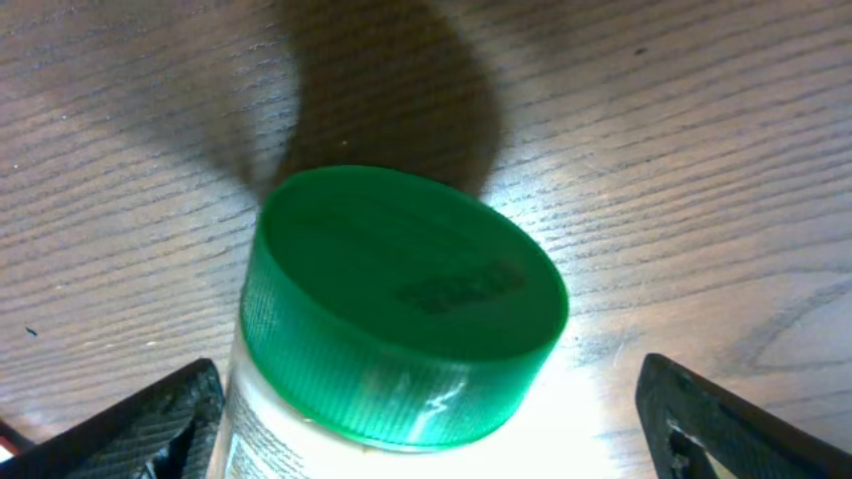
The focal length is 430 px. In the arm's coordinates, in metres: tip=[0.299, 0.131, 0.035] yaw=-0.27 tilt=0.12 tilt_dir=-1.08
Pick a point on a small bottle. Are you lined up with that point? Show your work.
Small bottle: at (365, 421)
Where the gripper would land: (409, 271)
Offset right in the picture ≈ -0.010 m
Offset up in the picture ≈ 0.012 m (measured in the arm's xy plane; from this camera angle, the point appears below the landing spot)
Picture right, in the arm's axes = (cos(yaw), sin(yaw)) = (cos(-0.27), sin(-0.27)) = (0.964, -0.267)
Picture up, in the arm's axes = (-sin(yaw), cos(yaw)) = (0.267, 0.964)
Move = offset right * picture right + offset up * picture up = -0.010 * (0.964, -0.267) + 0.012 * (0.267, 0.964) = (-0.006, 0.014) m
Goal = tip + move = (0.299, 0.131) + (-0.006, 0.014) = (0.293, 0.145) m
Length of the move = sqrt((-0.006)^2 + 0.014^2) = 0.015 m
Lined up (within 0.02 m)? 0.015 < 0.02, so yes
